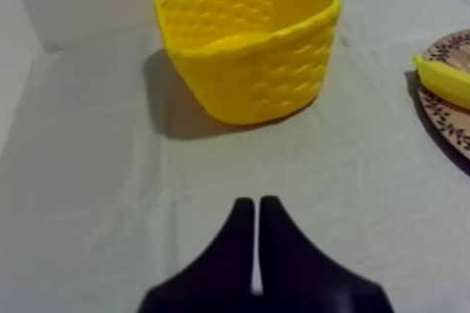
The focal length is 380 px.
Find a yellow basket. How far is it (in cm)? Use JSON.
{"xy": [251, 63], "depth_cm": 35.2}
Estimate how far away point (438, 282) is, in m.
0.26
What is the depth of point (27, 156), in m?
0.45
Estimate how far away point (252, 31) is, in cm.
56.5
